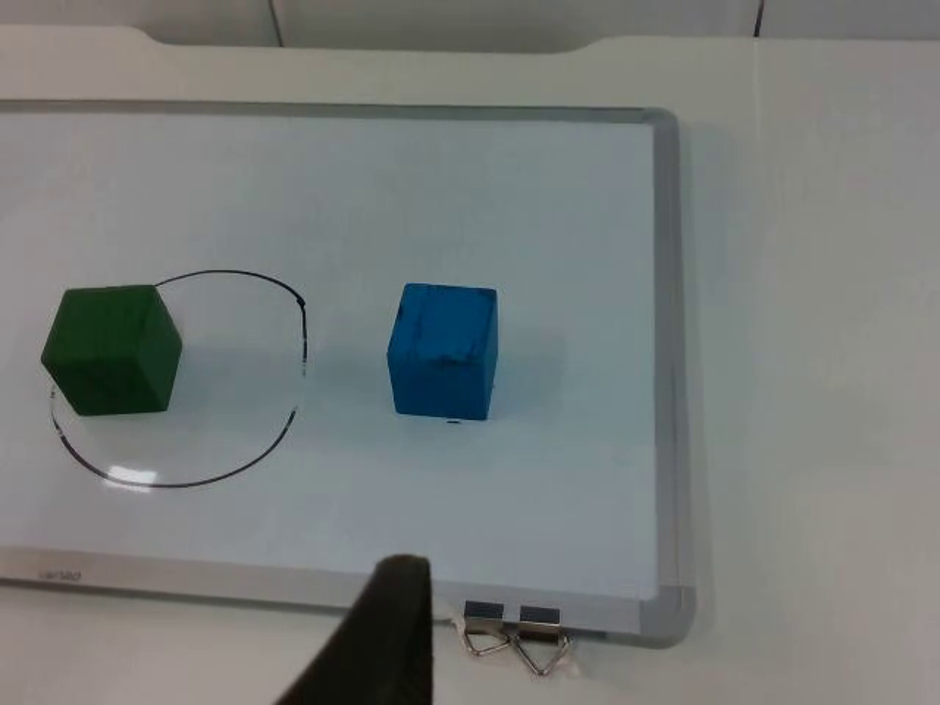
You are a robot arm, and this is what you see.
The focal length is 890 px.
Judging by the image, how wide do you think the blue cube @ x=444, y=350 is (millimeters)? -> 56 mm
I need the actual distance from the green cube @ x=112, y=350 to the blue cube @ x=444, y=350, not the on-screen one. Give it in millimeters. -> 164 mm
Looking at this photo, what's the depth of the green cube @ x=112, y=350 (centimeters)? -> 44.4 cm
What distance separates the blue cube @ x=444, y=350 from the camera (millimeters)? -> 429 mm
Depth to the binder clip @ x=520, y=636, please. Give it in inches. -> 15.4 in
